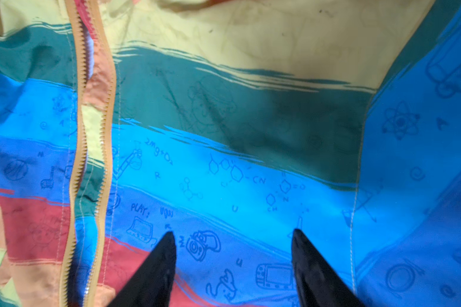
[request] How far is the yellow zipper located at (81, 136) from my fingertips? (in mm)
[reply] 167 millimeters
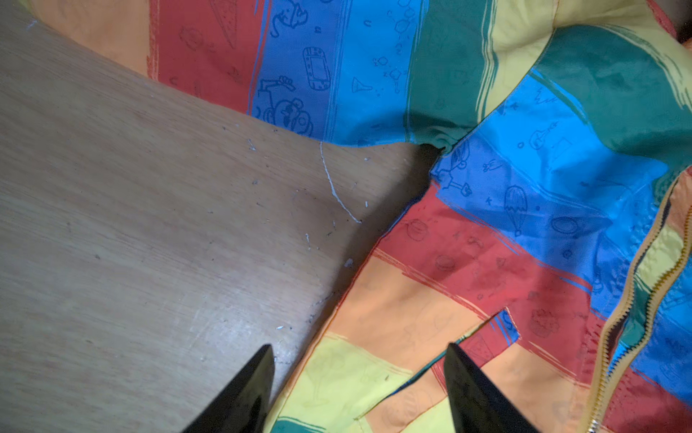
[request] How far is the jacket located at (487, 232) from my fingertips? (in mm)
[reply] 142 millimeters
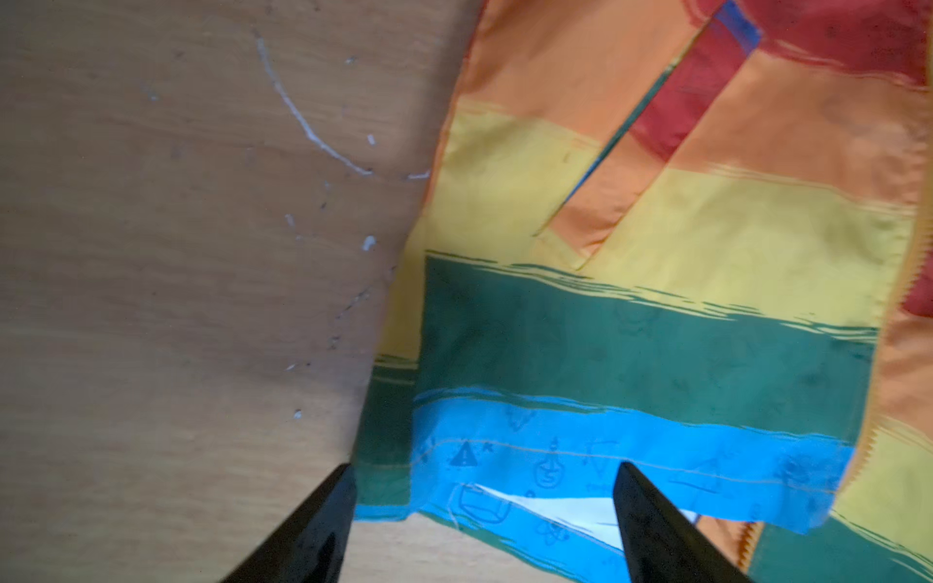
[request] How far is the jacket located at (641, 347) from my fingertips? (in mm)
[reply] 94 millimeters
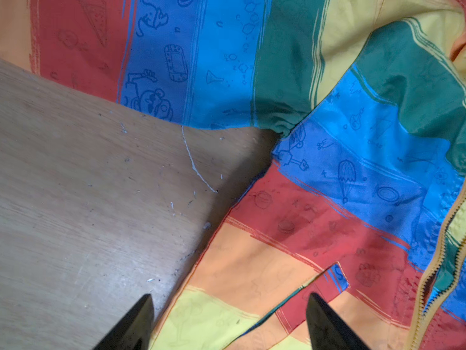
[request] How far is the slanted pocket located at (300, 288) from my fingertips? (in mm)
[reply] 123 millimeters
